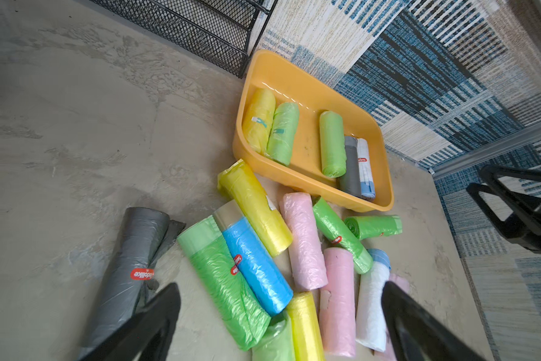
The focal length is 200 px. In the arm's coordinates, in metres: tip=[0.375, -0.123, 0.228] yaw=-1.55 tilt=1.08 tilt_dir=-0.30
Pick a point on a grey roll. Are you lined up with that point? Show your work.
Grey roll: pixel (132, 256)
Spot straight below the gripper: (196, 296)
Offset right in the picture ≈ -0.074 m
Offset up in the picture ≈ 0.032 m
Picture right, in the arm's axes = (cos(yaw), sin(yaw)) = (cos(-1.55), sin(-1.55)) = (0.021, -1.000)
Picture up, in the arm's axes = (-sin(yaw), cos(yaw)) = (1.000, 0.021)
Move = offset right * picture right + offset up * picture up = -0.074 * (0.021, -1.000) + 0.032 * (1.000, 0.021) = (0.030, 0.075) m
New position = tip + move = (0.375, -0.123) + (0.030, 0.075) = (0.405, -0.048) m
Length of the move = sqrt(0.030^2 + 0.075^2) = 0.081 m
Lined up (within 0.02 m)? 0.081 >= 0.02, so no
